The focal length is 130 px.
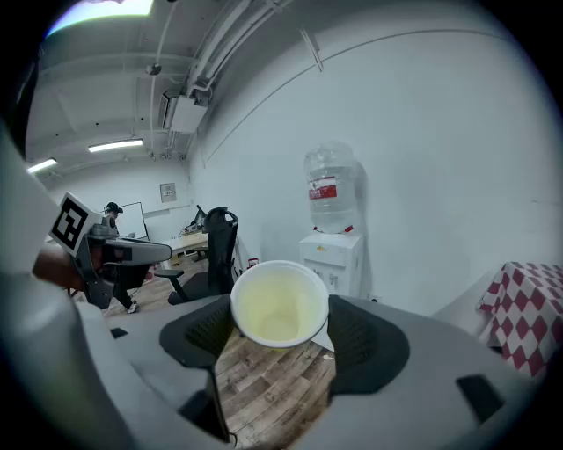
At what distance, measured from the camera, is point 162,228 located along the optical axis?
2.999 m

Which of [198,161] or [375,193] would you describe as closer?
[375,193]

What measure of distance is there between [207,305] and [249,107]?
182.6 cm

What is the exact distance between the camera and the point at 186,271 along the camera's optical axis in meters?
2.392

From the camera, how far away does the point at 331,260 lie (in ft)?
1.989

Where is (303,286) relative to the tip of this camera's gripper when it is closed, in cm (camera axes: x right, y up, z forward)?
(2.5, 0.6, -0.5)

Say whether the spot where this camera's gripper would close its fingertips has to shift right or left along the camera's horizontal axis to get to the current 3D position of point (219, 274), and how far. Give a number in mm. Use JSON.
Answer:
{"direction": "left", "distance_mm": 444}

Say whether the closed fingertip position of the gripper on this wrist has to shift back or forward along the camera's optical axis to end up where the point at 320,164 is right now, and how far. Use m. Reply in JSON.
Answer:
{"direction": "forward", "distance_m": 0.488}

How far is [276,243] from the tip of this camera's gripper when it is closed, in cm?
118.1

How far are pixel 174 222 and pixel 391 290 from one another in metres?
4.600

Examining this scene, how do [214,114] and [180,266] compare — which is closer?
[214,114]

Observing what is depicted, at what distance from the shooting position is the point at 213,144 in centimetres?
193.9

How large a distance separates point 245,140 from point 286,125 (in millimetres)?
602

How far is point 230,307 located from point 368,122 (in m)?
0.956

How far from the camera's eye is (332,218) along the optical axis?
64.4 cm

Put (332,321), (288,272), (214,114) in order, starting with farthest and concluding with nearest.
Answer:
1. (214,114)
2. (288,272)
3. (332,321)

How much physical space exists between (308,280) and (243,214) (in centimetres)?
158.7

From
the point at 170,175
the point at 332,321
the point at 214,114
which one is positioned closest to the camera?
the point at 332,321

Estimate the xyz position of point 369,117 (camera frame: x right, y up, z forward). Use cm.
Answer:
(49.1, 61.9, 54.4)

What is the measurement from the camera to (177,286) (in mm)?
715

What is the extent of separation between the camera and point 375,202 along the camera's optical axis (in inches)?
25.55

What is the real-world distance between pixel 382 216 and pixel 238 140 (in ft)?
5.455

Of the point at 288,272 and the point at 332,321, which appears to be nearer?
the point at 332,321

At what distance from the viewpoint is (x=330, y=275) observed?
2.092 feet

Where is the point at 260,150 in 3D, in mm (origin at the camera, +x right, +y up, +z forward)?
(-205, 747, 1192)

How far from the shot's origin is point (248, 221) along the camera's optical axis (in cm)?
154.1

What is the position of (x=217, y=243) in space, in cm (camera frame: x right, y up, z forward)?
(-40.5, -10.1, 79.3)
